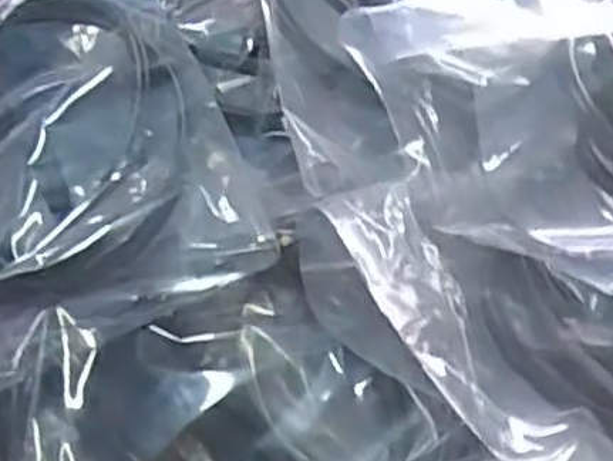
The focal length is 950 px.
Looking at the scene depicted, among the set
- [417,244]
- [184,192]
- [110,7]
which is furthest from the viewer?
[110,7]

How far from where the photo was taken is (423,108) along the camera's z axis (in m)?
0.494

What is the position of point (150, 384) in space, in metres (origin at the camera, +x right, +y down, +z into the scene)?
(-0.084, 0.083, 0.502)

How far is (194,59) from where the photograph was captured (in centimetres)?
61.1

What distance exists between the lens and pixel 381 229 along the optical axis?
0.443m

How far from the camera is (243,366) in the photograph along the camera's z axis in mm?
480

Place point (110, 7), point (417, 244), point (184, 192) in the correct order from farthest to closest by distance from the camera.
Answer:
1. point (110, 7)
2. point (184, 192)
3. point (417, 244)

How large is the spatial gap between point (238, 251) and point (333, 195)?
0.074 m

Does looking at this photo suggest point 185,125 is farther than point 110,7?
No

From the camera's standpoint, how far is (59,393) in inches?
19.85

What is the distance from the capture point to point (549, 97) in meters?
0.554

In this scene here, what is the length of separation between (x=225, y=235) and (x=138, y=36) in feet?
0.501

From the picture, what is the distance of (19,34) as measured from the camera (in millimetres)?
685

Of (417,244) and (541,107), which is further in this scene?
(541,107)

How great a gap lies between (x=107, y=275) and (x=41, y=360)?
63 millimetres

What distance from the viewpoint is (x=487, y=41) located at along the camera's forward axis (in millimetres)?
548

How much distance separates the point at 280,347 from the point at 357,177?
0.324ft

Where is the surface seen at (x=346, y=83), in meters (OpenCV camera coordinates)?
(0.021, -0.079, 0.522)

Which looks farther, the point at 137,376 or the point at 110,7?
the point at 110,7

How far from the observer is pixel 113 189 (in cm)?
53.0

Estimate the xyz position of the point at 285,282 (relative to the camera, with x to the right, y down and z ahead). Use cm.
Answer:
(-1.2, 2.9, 53.8)

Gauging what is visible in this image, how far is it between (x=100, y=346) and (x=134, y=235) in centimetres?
6.7

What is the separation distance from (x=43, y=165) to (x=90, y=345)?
110 millimetres
